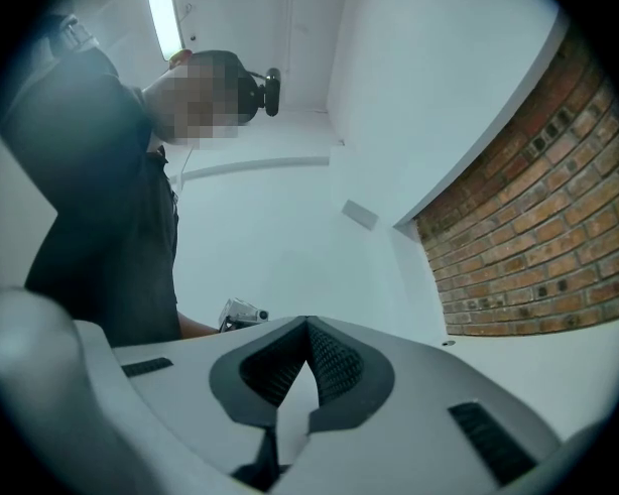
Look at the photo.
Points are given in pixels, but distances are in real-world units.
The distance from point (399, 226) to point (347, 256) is 36 cm.
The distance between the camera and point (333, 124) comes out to 134 cm.
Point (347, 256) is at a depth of 89 cm.
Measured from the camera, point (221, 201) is 98 cm away.
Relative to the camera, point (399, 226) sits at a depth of 80 cm.
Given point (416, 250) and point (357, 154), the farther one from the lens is point (357, 154).
